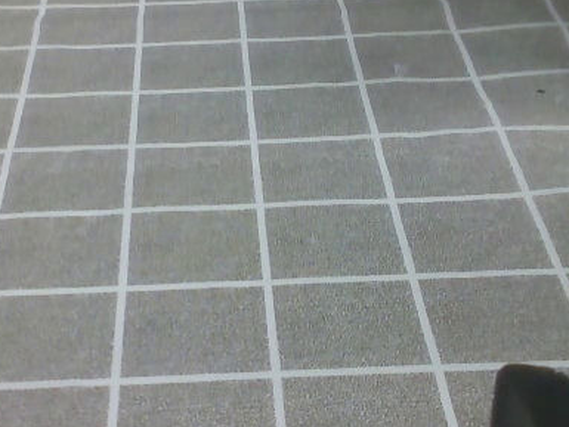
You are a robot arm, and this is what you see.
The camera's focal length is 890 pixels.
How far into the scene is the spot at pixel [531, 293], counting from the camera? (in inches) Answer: 12 in
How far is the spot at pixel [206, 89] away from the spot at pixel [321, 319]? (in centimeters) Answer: 14 cm
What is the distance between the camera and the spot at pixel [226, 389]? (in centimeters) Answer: 26 cm
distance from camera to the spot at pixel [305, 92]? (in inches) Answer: 15 in
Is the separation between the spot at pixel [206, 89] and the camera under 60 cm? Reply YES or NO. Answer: YES
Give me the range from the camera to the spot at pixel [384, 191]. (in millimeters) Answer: 333 mm
